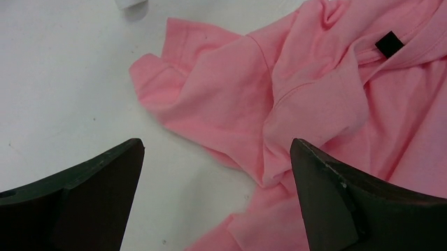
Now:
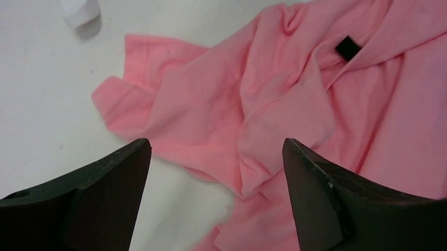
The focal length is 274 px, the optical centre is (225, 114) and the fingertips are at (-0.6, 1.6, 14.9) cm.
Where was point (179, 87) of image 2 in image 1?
[212, 66]
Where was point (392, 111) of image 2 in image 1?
[435, 113]
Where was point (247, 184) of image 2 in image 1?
[269, 172]
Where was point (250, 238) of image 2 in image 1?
[265, 230]
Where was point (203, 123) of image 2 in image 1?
[231, 106]
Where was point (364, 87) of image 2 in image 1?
[405, 87]
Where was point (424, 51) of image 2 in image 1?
out of view
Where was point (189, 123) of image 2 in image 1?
[218, 105]
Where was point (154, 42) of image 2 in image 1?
[194, 27]
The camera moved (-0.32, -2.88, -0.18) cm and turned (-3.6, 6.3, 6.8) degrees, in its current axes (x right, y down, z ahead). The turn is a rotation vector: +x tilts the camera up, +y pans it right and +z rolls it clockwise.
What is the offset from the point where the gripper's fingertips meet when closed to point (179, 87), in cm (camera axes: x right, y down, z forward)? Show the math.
In image 1: (212, 66)
Lens distortion: small
Without the rotation = (212, 66) rotated by (3.6, -6.3, -6.8) degrees = (174, 51)
Parallax in y = 51 − 87 = -36 px
Pixels from centre = 51 − 114 = -63 px
Depth = (focal length × move down − pixels from centre × move ahead) / parallax = (274 × (-2.88) − (-63) × (-0.18)) / (-36) = (-789.12 − 11.34) / (-36) = -800.46 / (-36) = 22.2 cm
Right of the camera = (x − centre x) × depth / focal length = (179 − 225) × 22.2 / 274 = -3.7 cm
Down from the camera = (y − centre y) × depth / focal length = (87 − 114) × 22.2 / 274 = -2.2 cm
Offset = (right, down, depth) − fingertips = (-3.7, -2.2, 22.2) − (-0.6, 1.6, 14.9) = (-3.1, -3.8, 7.3) cm
If I closed now, would that point be between the fingertips? no
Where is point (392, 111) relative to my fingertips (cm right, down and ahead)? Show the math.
In image 1: (435, 113)
Lens distortion: small
Without the rotation = (435, 113) rotated by (3.6, -6.3, -6.8) degrees = (389, 75)
Parallax in y = 75 − 111 = -36 px
Pixels from centre = 75 − 114 = -39 px
Depth = (focal length × move down − pixels from centre × move ahead) / parallax = (274 × (-2.88) − (-39) × (-0.18)) / (-36) = (-789.12 − 7.02) / (-36) = -796.14 / (-36) = 22.1 cm
Right of the camera = (x − centre x) × depth / focal length = (392 − 225) × 22.1 / 274 = 13.5 cm
Down from the camera = (y − centre y) × depth / focal length = (111 − 114) × 22.1 / 274 = -0.2 cm
Offset = (right, down, depth) − fingertips = (13.5, -0.2, 22.1) − (-0.6, 1.6, 14.9) = (14.1, -1.8, 7.2) cm
If I closed now, would that point be between the fingertips? no
